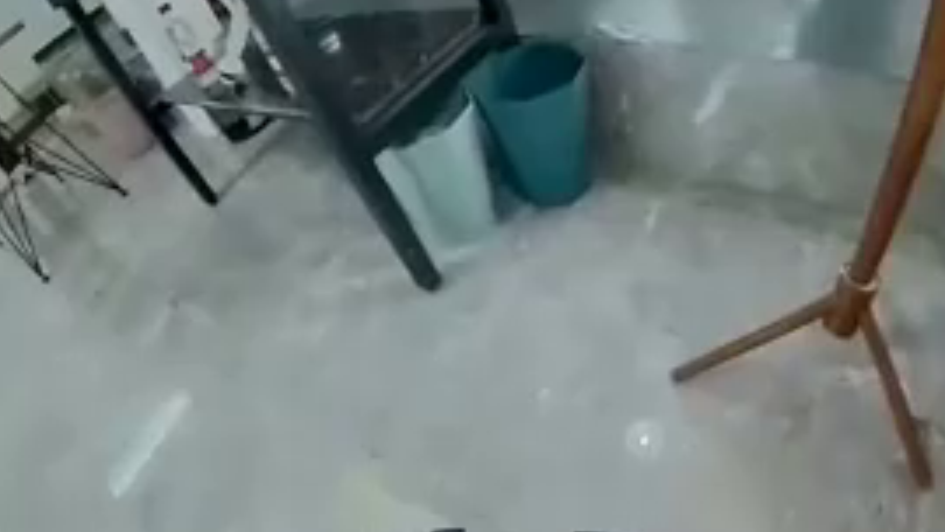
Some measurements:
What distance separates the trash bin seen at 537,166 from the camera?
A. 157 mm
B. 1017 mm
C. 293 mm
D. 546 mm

B. 1017 mm

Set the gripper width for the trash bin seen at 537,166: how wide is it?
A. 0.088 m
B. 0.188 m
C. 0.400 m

B. 0.188 m

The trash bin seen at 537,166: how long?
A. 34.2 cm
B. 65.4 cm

A. 34.2 cm

